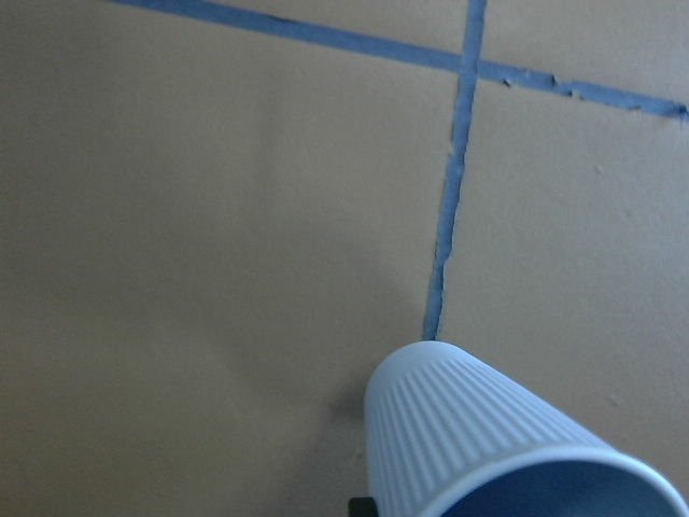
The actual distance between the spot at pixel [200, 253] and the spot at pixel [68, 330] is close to 67 mm.
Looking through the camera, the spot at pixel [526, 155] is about 260 mm away.
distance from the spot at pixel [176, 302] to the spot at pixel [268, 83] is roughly 112 mm
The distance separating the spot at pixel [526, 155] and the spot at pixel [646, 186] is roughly 71 mm.
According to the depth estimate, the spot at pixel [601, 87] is 267 mm from the camera.
